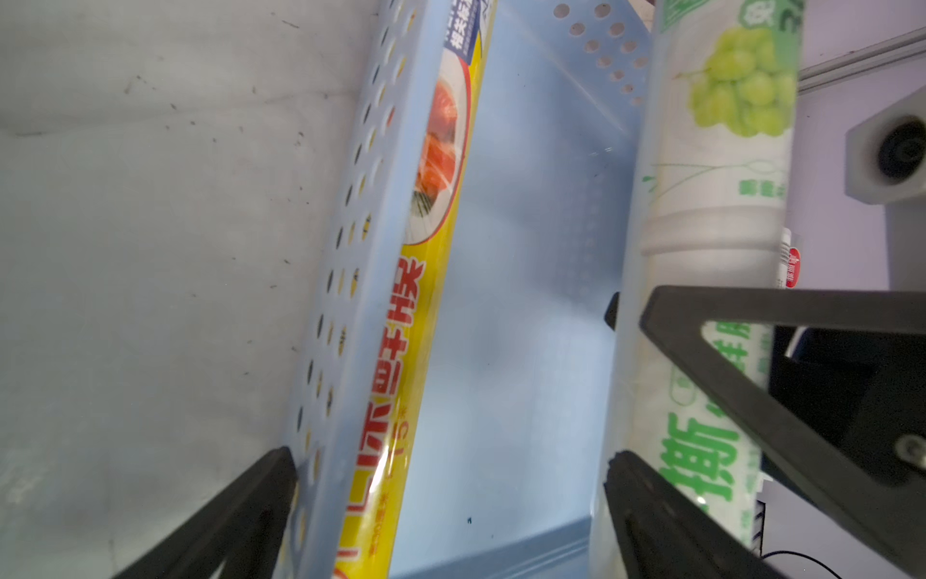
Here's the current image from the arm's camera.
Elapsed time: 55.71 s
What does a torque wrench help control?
How tightly a bolt is turned
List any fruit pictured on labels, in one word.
Grapes
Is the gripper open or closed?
It's open
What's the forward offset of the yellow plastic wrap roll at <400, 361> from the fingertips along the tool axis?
Roughly 0.027 m.
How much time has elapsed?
The elapsed time is 55.71 s.
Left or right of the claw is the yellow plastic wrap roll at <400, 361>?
Pretty sure it's left.
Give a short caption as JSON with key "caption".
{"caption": "A robot gripper above a light blue basket with a yellow package inside"}
